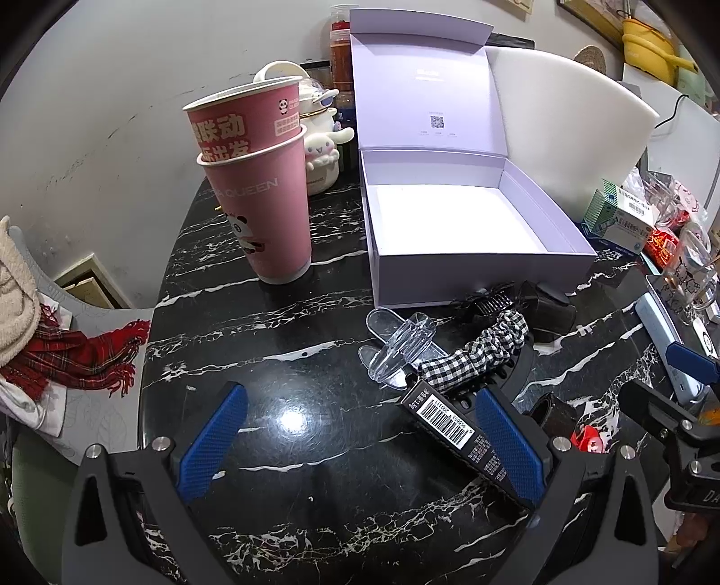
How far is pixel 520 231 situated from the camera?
299mm

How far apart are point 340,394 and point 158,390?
163 mm

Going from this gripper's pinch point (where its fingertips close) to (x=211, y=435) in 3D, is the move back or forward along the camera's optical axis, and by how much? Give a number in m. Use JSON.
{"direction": "back", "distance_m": 0.056}

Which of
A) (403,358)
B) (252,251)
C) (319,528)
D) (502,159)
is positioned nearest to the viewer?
(319,528)

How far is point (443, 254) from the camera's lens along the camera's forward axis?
19.1cm

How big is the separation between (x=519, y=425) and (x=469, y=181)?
0.380 m

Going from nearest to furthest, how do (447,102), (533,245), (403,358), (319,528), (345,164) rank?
(319,528) → (403,358) → (533,245) → (447,102) → (345,164)

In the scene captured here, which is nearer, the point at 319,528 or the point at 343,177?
the point at 319,528

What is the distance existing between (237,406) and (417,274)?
0.512 feet

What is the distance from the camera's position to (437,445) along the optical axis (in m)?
0.161

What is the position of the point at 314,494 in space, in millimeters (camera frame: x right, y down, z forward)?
(-28, 120, 144)

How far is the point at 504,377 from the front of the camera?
0.568ft

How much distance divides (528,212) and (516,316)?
0.217m

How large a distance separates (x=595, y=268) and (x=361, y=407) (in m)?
0.340

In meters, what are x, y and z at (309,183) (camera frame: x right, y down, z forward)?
(-0.064, -0.158, 0.332)

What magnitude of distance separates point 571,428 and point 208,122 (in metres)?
0.292

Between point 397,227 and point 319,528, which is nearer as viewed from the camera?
point 319,528

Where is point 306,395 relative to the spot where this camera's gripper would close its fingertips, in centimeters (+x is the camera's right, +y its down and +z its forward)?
(-3.7, 3.1, 5.8)

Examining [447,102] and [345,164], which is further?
[345,164]

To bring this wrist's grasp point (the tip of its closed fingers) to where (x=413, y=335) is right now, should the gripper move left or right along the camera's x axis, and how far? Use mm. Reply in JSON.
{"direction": "right", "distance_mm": 38}

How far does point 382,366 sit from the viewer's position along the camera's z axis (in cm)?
18.6

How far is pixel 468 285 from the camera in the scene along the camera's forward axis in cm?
21.7

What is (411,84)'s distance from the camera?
0.298 meters

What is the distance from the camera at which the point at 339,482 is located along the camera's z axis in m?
0.149

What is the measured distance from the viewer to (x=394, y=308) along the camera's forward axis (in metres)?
0.234

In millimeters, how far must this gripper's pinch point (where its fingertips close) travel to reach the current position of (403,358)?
66

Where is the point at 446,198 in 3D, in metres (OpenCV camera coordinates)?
(0.118, -0.144, 0.343)
